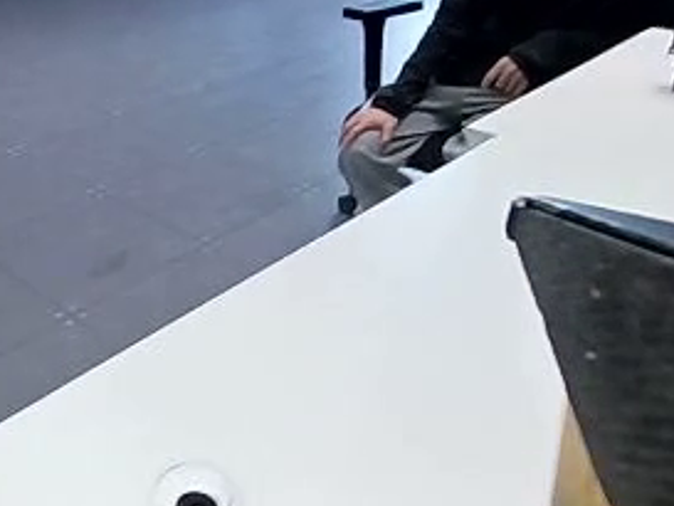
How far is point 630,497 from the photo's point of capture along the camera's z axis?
0.283 ft

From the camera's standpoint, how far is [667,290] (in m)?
0.079

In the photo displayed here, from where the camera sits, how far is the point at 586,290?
3.62 inches

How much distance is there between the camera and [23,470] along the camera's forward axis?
1.517ft

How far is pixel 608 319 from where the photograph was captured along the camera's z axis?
8.8 centimetres

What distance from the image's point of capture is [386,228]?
0.791 metres

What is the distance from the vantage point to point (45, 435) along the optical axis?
0.489 m
